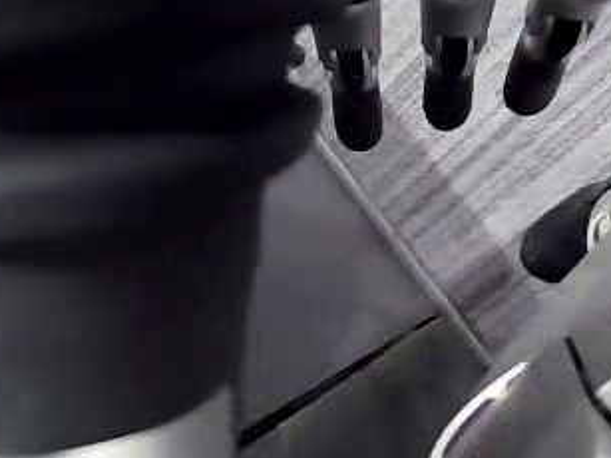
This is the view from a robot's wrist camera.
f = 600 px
For the log: distance between pixel [339, 409] and pixel [401, 2] in metres? Tell me briefly. -> Best guess: 0.520 metres.
Work out how far pixel [369, 88] is from pixel [560, 387]. I need it in metres. Tell me briefly. -> Roughly 0.090 metres.
Depth reading at pixel [339, 409] in metres? Tell me briefly. -> I'd estimate 0.219 metres.
How far does pixel [560, 387] lie from the point of view of this shot in metres? Tell me briefly. -> That's 0.131 metres.
Need depth of pixel [369, 88] from the camera. I need it in metres. Tell me briefly. -> I'd estimate 0.163 metres.
Give the depth of pixel [590, 204] relative to the camera. I need it in metres. Tell me briefly. -> It's about 0.528 metres away.
